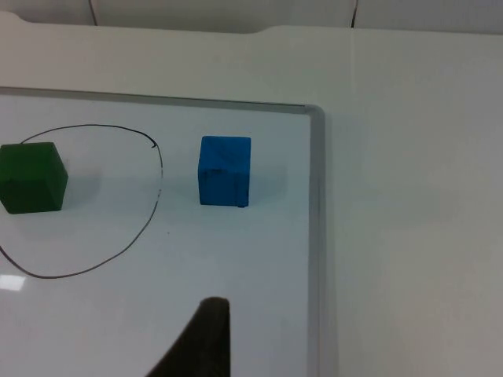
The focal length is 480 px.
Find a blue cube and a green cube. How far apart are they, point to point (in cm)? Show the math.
Blue cube: at (224, 157), depth ≈ 45.8 cm
Green cube: at (34, 177), depth ≈ 44.1 cm
Gap in the image plane ≈ 17.3 cm
Depth gap = 45.8 - 44.1 = 1.7 cm
Distance = √(gap in the image plane² + depth gap²) = √(17.3² + 1.7²) = 17.4 cm
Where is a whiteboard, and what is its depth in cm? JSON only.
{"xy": [107, 321], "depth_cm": 40.3}
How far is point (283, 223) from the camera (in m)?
0.469
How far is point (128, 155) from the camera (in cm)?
53.2
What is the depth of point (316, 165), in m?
0.521
